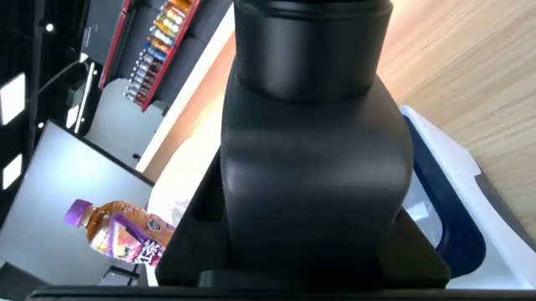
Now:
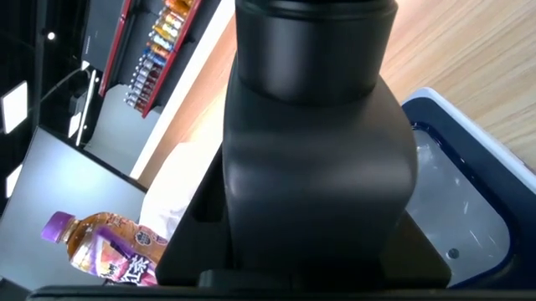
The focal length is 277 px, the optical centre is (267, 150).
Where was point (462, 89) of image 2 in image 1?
[438, 98]
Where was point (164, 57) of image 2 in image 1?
[165, 52]
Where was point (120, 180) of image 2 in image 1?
[126, 172]
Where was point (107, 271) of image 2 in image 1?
[123, 253]
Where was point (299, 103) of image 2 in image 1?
on the gripper
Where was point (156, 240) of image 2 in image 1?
[165, 227]
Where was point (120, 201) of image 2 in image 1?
[128, 193]
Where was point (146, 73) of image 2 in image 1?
[146, 68]
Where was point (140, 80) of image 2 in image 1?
[140, 74]
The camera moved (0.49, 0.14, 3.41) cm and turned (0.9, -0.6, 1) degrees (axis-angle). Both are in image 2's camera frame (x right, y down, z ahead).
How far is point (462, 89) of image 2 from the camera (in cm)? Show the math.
Match in image 1: (438, 98)
Lens distortion: small
Without the rotation = (438, 98) rotated by (-0.9, 0.6, -1) degrees = (441, 99)
Parallax in x = 441 - 462 = -21 px
Pixels from centre = 441 - 267 = 174 px
Depth = (focal length · move right - pixels from centre · move ahead) / parallax = (277 · 0.49 - 174 · 3.41) / (-21) = (135.73 - 593.34) / (-21) = -457.61 / (-21) = 21.8 cm
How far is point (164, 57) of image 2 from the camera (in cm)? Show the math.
Match in image 1: (165, 52)
Lens distortion: small
Without the rotation = (165, 52) rotated by (-0.9, 0.6, -1) degrees = (167, 59)
Parallax in x = 167 - 164 = 3 px, too small to triangulate
Depth ≈ 200.7 cm
